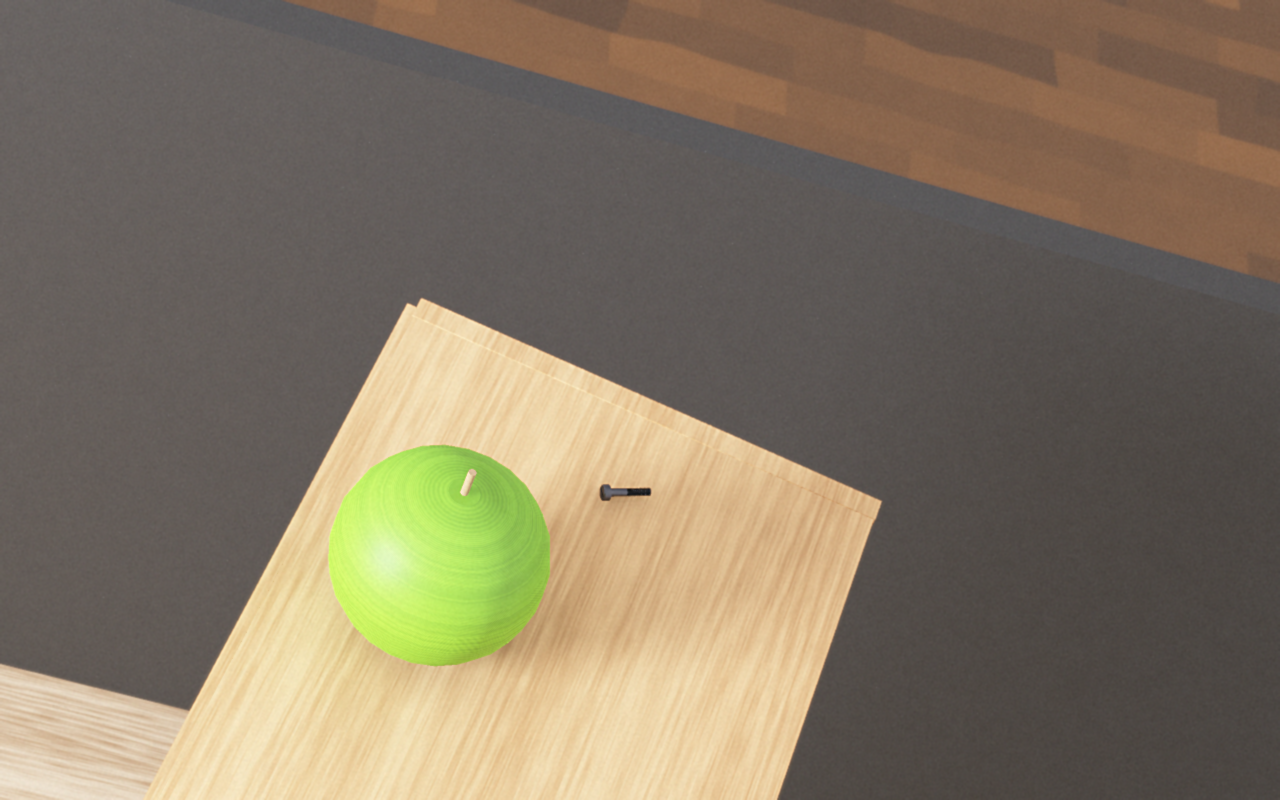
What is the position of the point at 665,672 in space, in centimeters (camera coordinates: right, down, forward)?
(0.8, 8.9, 101.2)

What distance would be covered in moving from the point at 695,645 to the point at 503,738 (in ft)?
0.266

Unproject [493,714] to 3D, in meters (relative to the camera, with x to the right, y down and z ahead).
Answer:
(-0.046, 0.100, 0.982)

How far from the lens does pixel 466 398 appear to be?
1.064 meters

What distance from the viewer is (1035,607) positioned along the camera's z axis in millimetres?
1533

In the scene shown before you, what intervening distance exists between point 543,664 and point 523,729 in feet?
0.090

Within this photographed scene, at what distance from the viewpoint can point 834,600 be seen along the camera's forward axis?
1.053 meters

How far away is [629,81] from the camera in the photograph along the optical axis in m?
3.188

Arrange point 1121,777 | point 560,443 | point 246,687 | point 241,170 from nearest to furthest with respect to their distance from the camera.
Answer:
point 246,687 < point 560,443 < point 241,170 < point 1121,777

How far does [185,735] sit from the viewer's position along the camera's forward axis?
3.096ft

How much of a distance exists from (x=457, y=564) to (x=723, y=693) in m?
0.119

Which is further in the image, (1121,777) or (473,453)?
(1121,777)

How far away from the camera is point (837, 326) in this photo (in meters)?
1.401

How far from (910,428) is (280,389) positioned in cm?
29.7

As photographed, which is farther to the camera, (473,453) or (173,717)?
(173,717)

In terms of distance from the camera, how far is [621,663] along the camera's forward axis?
1009 millimetres

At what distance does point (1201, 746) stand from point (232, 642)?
2.508 ft

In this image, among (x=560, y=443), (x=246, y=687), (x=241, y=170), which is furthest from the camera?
(x=241, y=170)

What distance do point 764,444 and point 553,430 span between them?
1.337 ft

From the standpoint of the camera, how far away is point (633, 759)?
38.82 inches

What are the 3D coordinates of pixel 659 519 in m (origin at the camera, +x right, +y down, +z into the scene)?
(0.007, 0.041, 1.054)

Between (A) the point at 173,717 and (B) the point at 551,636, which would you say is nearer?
(B) the point at 551,636

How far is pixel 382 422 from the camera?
104.6 cm
